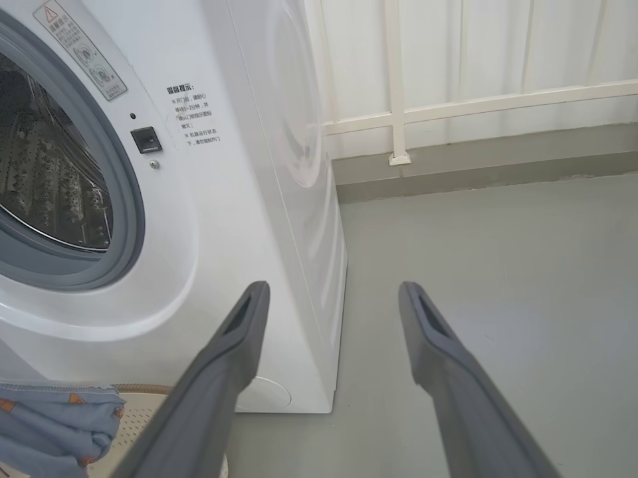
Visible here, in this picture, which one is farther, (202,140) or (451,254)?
(451,254)

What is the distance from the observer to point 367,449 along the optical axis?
1.539 feet

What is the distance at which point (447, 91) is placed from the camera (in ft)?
3.264

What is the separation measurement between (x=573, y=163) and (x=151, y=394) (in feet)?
3.802

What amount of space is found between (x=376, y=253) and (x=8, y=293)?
70.8 centimetres

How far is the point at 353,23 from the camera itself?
2.974 ft

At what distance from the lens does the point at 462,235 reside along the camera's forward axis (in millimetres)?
819

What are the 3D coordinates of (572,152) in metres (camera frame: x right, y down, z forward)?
(0.746, -0.255, 0.924)

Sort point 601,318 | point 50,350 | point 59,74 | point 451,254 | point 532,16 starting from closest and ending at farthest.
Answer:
point 59,74 → point 50,350 → point 601,318 → point 451,254 → point 532,16

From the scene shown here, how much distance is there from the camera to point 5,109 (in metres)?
0.541

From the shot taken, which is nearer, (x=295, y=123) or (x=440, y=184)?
(x=295, y=123)

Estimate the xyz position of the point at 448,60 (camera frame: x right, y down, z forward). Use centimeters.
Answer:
(38.6, -52.9, 94.6)

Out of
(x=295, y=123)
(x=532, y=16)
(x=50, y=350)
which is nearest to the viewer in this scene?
(x=295, y=123)

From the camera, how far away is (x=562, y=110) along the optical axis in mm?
1043

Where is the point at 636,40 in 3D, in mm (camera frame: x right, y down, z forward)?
(908, -569, 859)

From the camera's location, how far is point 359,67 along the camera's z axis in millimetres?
969

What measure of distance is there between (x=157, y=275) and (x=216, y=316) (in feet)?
0.288

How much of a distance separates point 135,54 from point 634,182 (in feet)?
3.832

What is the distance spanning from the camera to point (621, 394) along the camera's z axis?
445 mm

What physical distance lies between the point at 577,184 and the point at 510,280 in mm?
479

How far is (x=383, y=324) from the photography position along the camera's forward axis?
0.647 metres

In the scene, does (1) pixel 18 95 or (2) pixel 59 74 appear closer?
(2) pixel 59 74

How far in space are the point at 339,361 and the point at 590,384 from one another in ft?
1.286
